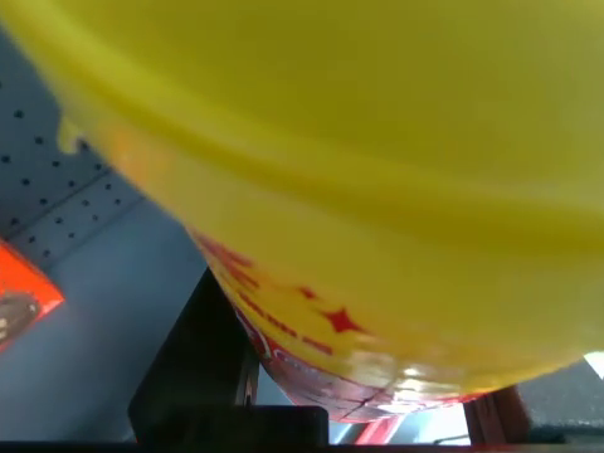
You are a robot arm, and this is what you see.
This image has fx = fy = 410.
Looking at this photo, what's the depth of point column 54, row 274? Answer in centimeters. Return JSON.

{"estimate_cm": 37.3}

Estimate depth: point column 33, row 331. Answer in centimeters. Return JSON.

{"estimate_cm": 34.4}

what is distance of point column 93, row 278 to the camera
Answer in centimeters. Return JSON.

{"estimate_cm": 37.2}

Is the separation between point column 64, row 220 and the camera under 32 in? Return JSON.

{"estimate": true}

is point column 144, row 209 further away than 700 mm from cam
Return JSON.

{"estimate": false}

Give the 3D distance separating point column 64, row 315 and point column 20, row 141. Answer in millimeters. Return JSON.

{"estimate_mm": 145}

